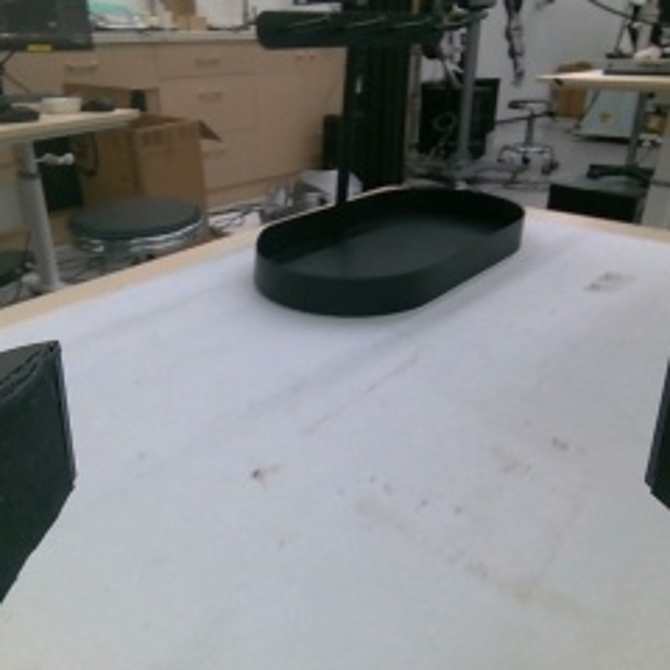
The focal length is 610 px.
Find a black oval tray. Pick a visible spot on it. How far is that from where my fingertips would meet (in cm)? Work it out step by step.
Where the fingertips would meet: pixel (350, 375), depth ≈ 11.4 cm
Black oval tray: pixel (361, 286), depth ≈ 41.8 cm
Ahead = object depth - fingertip depth = 41.8 - 11.4 = 30.4 cm
Right of the fingertips ≈ 3.3 cm
Down from the fingertips ≈ -4.1 cm
Distance = sqrt(ahead^2 + right^2 + down^2) = sqrt(30.4^2 + 3.3^2 + (-4.1)^2) = 30.9 cm
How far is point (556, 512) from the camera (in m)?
0.255
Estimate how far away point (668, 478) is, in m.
0.090
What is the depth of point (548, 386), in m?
0.345
